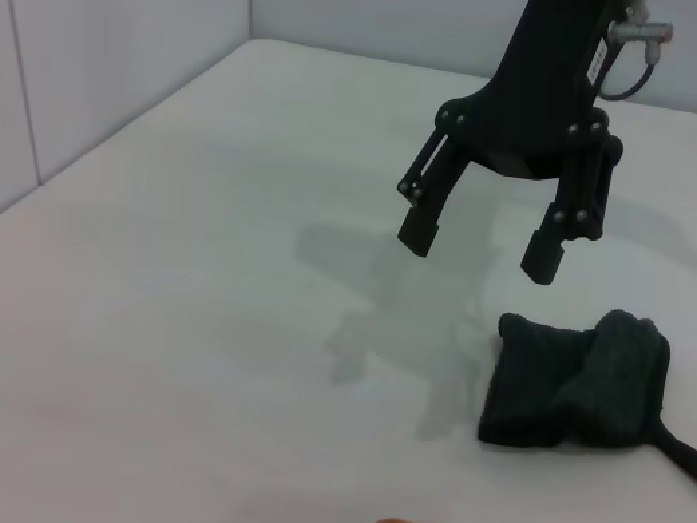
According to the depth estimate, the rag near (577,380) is 435 millimetres from the camera.
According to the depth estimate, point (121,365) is 464 millimetres from the camera.
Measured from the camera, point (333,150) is 707 millimetres away.
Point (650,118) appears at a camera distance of 813 millimetres.
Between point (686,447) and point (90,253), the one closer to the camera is point (686,447).
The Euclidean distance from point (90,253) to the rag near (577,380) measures 325 millimetres.
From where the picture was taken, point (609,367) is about 448 millimetres away.
